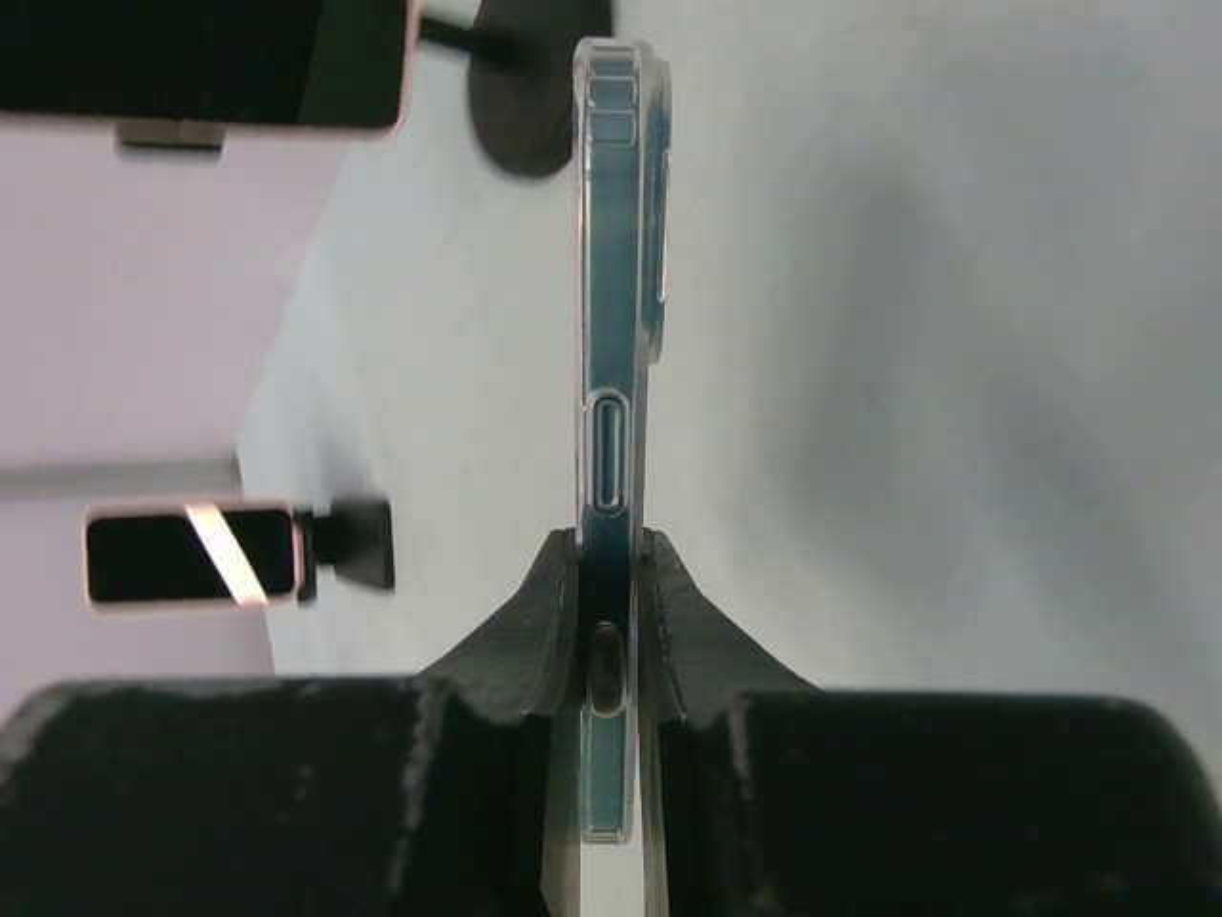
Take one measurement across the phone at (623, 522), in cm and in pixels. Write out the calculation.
Physical size ≈ 12.1 cm
Endpoints: (623, 42), (623, 841)
Size in pixels = 841 - 42 = 799 px
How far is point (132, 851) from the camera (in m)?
0.030
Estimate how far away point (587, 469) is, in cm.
11.2
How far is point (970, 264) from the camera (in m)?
0.207
